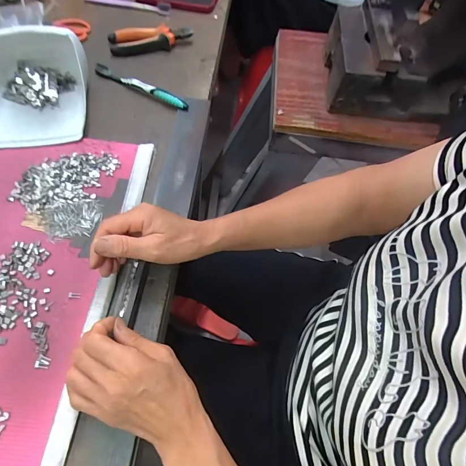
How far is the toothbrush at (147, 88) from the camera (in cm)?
54.8
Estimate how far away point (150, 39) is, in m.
0.598
